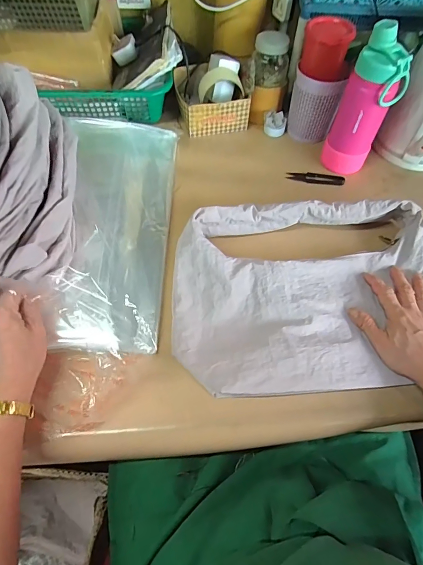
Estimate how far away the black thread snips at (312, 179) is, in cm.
60.6
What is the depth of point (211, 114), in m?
0.64
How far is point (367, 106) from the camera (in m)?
0.51
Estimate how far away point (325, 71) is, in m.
0.56
